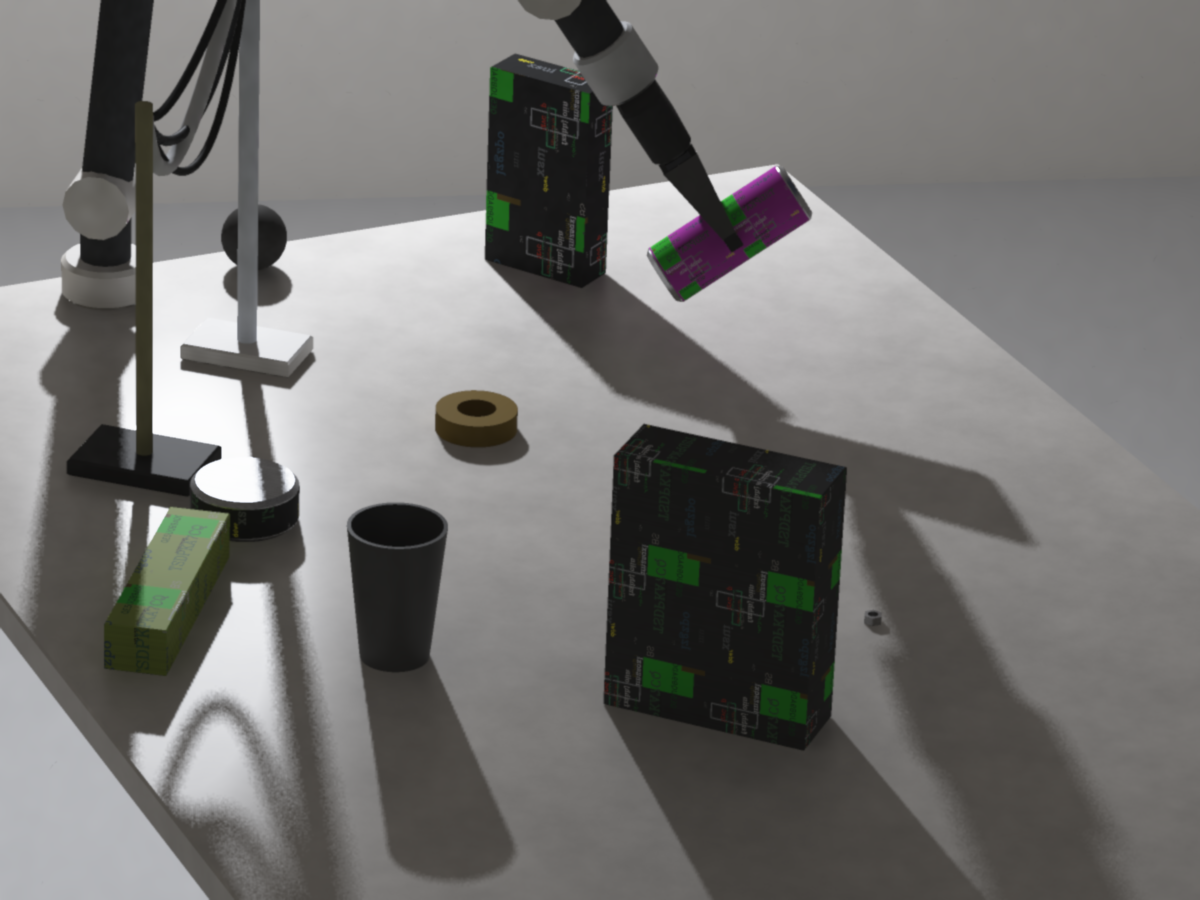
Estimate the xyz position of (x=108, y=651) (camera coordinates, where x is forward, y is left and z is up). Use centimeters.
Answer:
(398.7, 36.3, -14.9)

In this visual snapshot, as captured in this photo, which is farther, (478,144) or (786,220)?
(478,144)

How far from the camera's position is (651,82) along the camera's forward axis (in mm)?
4366

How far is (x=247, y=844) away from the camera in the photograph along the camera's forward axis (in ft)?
12.39

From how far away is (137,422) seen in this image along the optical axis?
168.04 inches

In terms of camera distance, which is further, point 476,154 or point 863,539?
point 476,154

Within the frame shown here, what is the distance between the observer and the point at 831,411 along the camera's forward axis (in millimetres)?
4430

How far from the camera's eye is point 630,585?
3922mm

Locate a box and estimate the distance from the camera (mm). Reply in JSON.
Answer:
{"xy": [547, 172], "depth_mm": 4601}

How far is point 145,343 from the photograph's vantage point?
166.74 inches

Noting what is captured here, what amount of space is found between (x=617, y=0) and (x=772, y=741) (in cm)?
319.6

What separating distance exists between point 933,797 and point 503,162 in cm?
95.7

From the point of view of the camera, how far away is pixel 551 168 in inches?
181.01

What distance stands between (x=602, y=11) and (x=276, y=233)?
423 millimetres

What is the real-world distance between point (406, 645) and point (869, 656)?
35.1cm

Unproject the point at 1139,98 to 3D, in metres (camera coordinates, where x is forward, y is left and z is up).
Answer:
(7.197, -0.719, 0.468)

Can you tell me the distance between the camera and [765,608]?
3885 mm

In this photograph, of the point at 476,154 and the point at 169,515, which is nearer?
the point at 169,515
